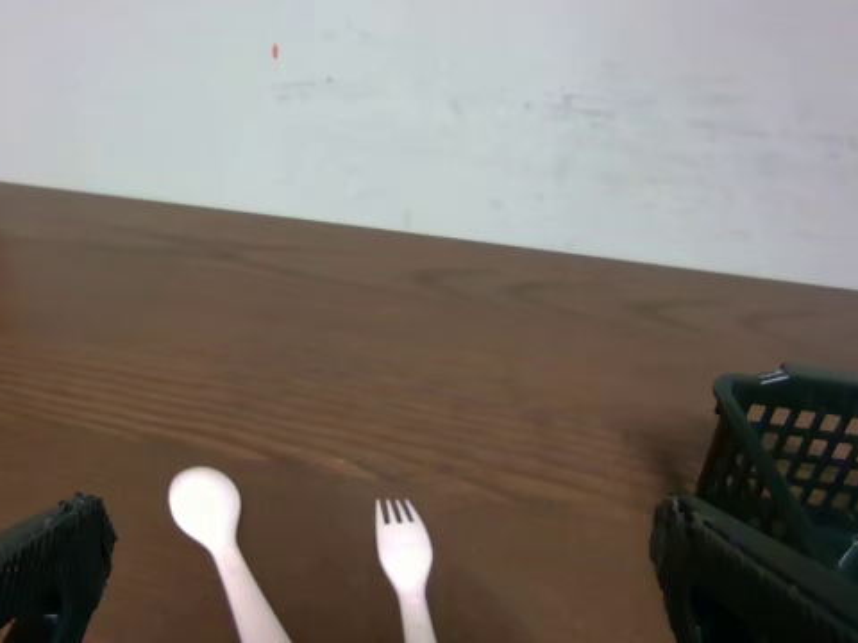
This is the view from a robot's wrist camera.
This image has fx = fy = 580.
> Give the depth of the spoon at 220,536 relative to the camera. Use cm.
The spoon at 220,536 sits about 27.8 cm away.
> vertical distance from gripper axis to the spoon at 220,536 (gripper frame) (cm)?
Jog 14.3 cm down.
> If I wanted my jaws lined up with the spoon at 220,536, how far would I slide sideways (cm)?
Around 7.5 cm to the left.
